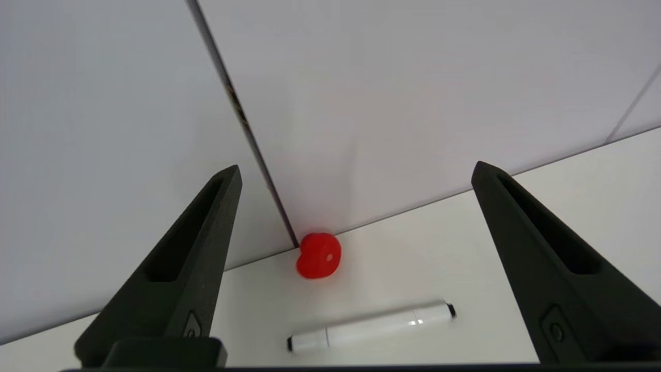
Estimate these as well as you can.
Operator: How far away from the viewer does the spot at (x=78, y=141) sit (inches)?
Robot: 9
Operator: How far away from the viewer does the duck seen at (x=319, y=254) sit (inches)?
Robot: 14
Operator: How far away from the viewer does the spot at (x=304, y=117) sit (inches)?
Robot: 10
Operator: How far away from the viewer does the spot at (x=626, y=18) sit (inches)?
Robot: 11
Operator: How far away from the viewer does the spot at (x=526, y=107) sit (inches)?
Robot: 13
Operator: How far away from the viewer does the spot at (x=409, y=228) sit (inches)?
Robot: 15
